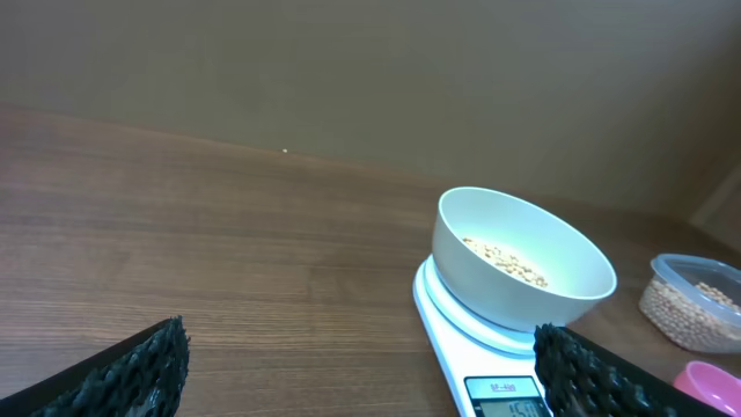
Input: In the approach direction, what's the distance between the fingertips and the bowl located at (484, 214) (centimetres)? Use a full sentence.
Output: The fingertips would draw even with the bowl located at (484, 214) after a forward move of 30.4 cm.
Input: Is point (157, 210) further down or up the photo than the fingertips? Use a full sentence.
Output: In the photo, point (157, 210) appears further up.
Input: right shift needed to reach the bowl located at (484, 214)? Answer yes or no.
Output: Yes.
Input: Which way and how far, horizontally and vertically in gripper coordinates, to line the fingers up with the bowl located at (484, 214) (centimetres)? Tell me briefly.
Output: You'd move 12.6 cm to the right and 11.7 cm down.
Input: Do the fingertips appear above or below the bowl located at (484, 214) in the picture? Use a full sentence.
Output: In the picture, the fingertips are below the bowl located at (484, 214).
